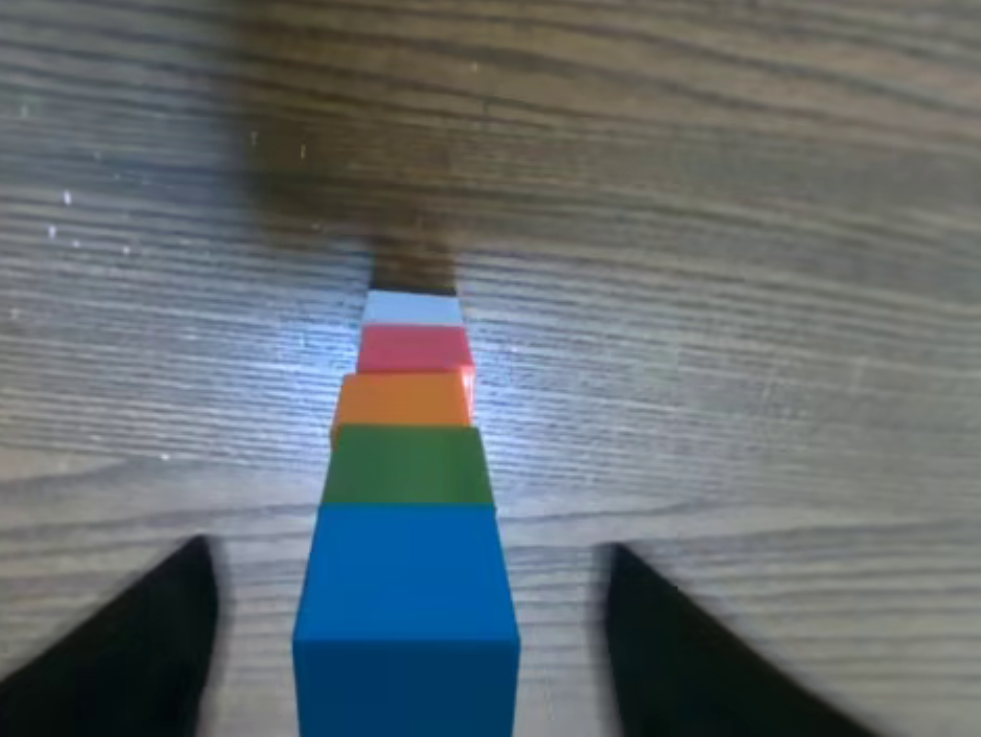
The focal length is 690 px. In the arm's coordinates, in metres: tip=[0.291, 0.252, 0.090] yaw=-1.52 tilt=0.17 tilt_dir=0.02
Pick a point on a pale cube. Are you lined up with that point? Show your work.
Pale cube: at (411, 308)
Going straight down, the gripper lands at: (408, 577)
Error right in the image ≈ 0.000 m
Error up in the image ≈ 0.017 m
Image right, in the arm's axes = (cos(yaw), sin(yaw)) = (cos(-1.52), sin(-1.52)) = (0.051, -0.999)
Image up, in the arm's axes = (-sin(yaw), cos(yaw)) = (0.999, 0.051)
Move = error right × image right + error up × image up = 0.000 × (0.051, -0.999) + 0.017 × (0.999, 0.051) = (0.017, 0.001) m
Target = tip + move = (0.291, 0.252) + (0.017, 0.001) = (0.308, 0.253) m
Distance to move = √(0.017² + 0.001²) = 0.017 m
Lined up (within 0.02 m)? 0.017 < 0.02, so yes
